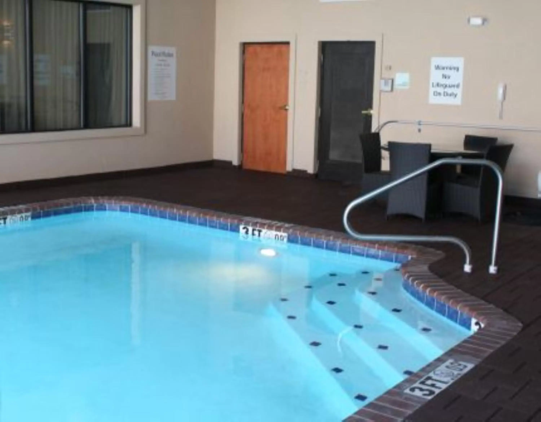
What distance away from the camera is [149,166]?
11.3 metres

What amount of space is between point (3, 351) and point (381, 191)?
2881 millimetres

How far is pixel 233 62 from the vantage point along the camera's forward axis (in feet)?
39.3

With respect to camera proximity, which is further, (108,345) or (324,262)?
(324,262)

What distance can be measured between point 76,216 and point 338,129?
412cm

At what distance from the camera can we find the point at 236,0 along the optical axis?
38.7 feet

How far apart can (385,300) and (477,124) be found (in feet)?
14.4

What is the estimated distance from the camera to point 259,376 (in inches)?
176

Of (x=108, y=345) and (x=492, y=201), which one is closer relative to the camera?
(x=108, y=345)

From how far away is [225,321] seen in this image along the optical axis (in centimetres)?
546

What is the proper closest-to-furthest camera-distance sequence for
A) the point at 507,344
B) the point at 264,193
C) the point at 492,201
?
the point at 507,344 < the point at 492,201 < the point at 264,193

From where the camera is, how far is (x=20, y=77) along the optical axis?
30.9ft

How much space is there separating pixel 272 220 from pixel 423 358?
3451 mm

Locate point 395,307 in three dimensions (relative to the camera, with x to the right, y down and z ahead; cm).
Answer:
(94, 73, 574)

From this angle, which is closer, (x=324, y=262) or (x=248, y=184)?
(x=324, y=262)

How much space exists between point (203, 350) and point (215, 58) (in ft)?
26.4

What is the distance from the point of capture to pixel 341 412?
401cm

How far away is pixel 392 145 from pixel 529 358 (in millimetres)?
4104

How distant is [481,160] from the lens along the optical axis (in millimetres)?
5777

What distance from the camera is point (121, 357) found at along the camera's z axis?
471cm

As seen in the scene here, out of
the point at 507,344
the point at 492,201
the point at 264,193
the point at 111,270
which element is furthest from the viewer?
the point at 264,193

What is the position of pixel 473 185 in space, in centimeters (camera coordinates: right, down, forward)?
(219, -28, 822)

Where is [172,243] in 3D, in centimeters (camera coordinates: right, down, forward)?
(-99, 33, 772)
